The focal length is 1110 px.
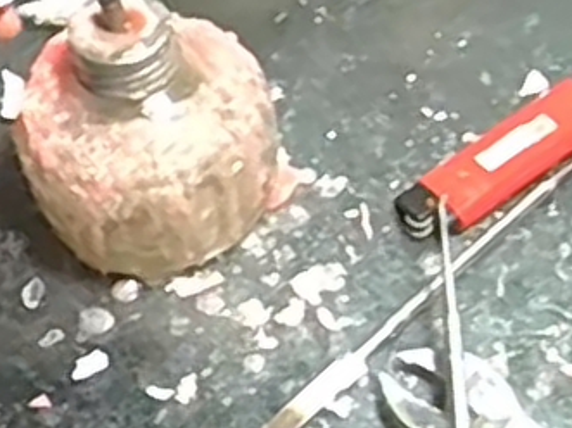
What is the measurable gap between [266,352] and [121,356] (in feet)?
0.141

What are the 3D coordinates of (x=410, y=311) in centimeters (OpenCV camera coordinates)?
(3.7, 2.9, 32.8)

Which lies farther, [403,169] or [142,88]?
[403,169]

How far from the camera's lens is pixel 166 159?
0.311 meters

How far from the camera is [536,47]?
0.395m

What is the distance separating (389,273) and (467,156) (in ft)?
0.152

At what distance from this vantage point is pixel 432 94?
383 mm

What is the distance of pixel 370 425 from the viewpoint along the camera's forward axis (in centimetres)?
31.1

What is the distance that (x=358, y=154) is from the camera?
1.212ft

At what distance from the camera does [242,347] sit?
1.075 ft

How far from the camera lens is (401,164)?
365mm

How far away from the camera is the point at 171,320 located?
0.334 m

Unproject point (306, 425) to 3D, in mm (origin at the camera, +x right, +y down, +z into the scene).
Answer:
(6, 60, 310)

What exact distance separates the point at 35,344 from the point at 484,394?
5.25 inches

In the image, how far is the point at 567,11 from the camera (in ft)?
1.324

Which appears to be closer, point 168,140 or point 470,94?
point 168,140

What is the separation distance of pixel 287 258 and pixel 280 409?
0.174 feet

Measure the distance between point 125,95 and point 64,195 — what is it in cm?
3.4

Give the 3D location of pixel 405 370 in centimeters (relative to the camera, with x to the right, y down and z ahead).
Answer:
(3.4, 4.5, 31.5)
